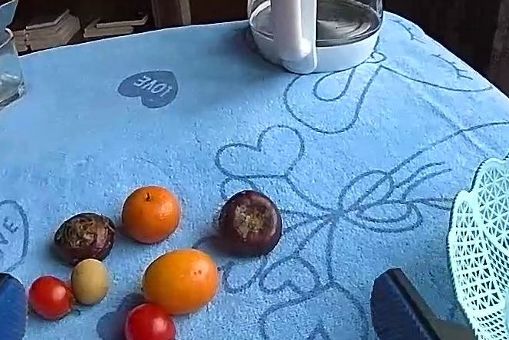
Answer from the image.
[request] Find the true width of the orange at (179,282). (Unit: mm)
[reply] 44 mm
[request] Which of these two is further from the camera: the small yellow fruit at (90,278), the red tomato at (149,330)?
[reply] The small yellow fruit
